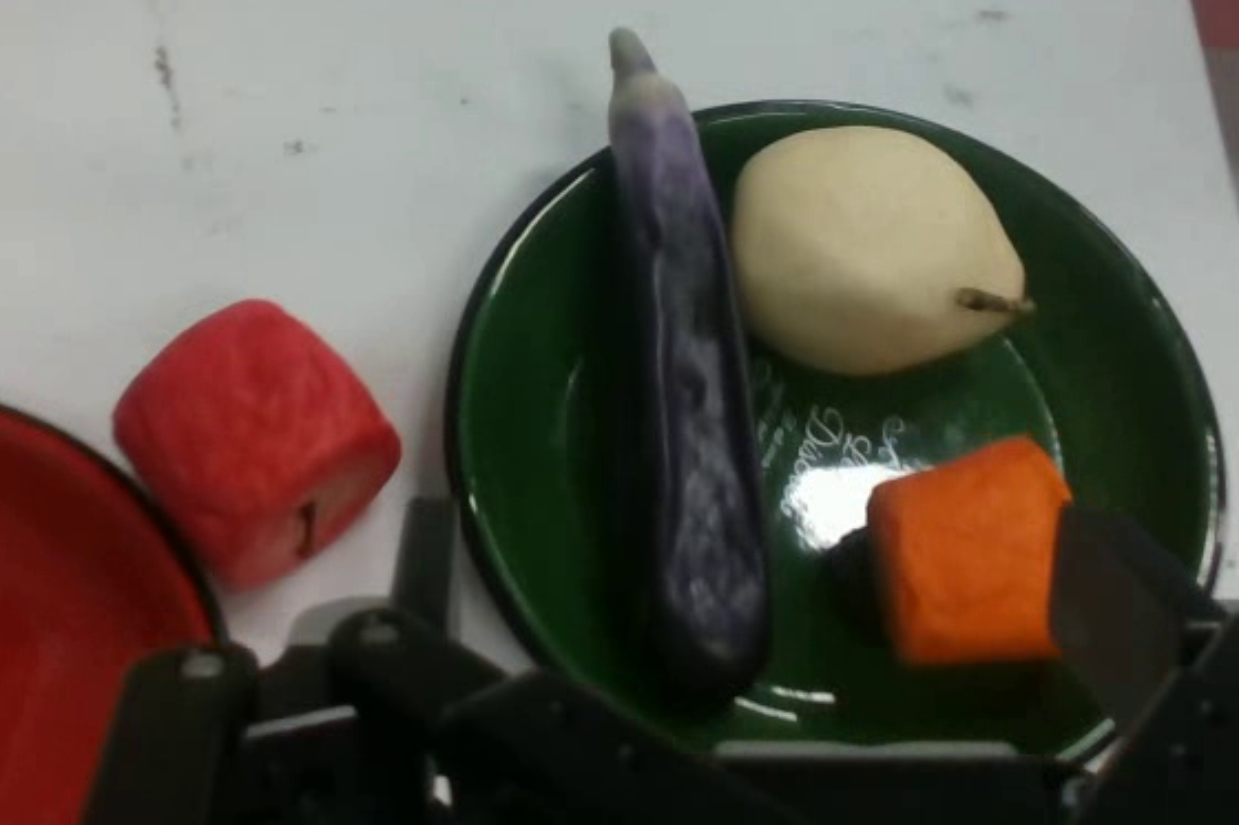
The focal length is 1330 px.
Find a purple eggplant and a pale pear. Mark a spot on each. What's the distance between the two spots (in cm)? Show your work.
Purple eggplant: pixel (684, 405), depth ≈ 37.1 cm
Pale pear: pixel (866, 248), depth ≈ 38.0 cm
Offset across the image ≈ 6.8 cm
Depth offset = 38.0 - 37.1 = 0.9 cm
Straight-line distance = √(offset across the image² + depth offset²) = √(6.8² + 0.9²) = 6.9 cm
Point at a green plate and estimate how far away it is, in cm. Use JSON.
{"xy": [1129, 317], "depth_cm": 41.0}
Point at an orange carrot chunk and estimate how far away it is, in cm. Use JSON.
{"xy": [963, 549], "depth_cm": 34.6}
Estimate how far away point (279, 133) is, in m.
0.472
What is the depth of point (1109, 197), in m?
0.461
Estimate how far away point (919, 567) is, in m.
0.348
